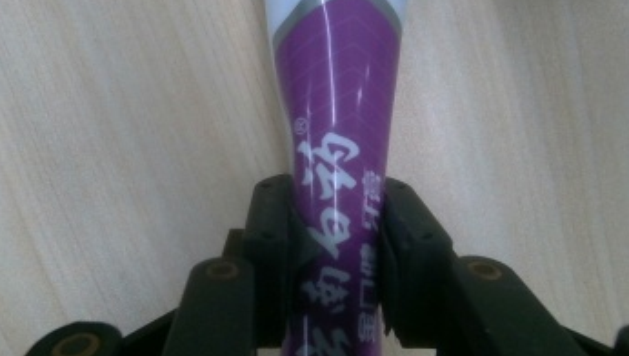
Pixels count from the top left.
1. Which sits in front relative to the camera, pixel (322, 164) or pixel (19, 246)?
That would be pixel (322, 164).
2. Range to pixel (600, 267)?
Somewhere near 12.7 cm.
3. Pixel (140, 53) is less than 20 cm from camera, true?
yes
4. Check whether the distance from the camera to pixel (519, 189) is below 20 cm.
yes
5. Guess how far pixel (44, 62) is from the lens.
It's roughly 10.5 cm from the lens.
6. Taking depth into account, what's the distance between pixel (44, 62) and pixel (600, 267)?
My estimate is 17.6 cm.
7. How far does pixel (33, 333) sit from pixel (322, 164)?
I get 10.9 cm.
